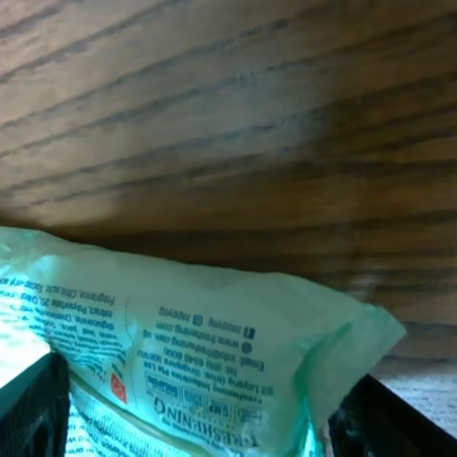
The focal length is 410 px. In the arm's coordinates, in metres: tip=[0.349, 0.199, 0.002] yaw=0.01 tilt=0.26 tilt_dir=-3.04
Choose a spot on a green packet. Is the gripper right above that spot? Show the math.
Green packet: pixel (123, 317)
Spot straight below the gripper: (207, 377)
Gap right in the image ≈ -0.015 m
Gap up in the image ≈ 0.020 m
Image right, in the arm's axes = (cos(yaw), sin(yaw)) = (cos(0.01), sin(0.01)) = (1.000, 0.010)
Image up, in the arm's axes = (-sin(yaw), cos(yaw)) = (-0.010, 1.000)
Move = gap right × image right + gap up × image up = -0.015 × (1.000, 0.010) + 0.020 × (-0.010, 1.000) = (-0.015, 0.020) m
Goal = tip + move = (0.349, 0.199) + (-0.015, 0.020) = (0.334, 0.219) m
Length of the move = √((-0.015)² + 0.020²) = 0.025 m
Lined up (within 0.02 m)? 0.025 ≥ 0.02, so no
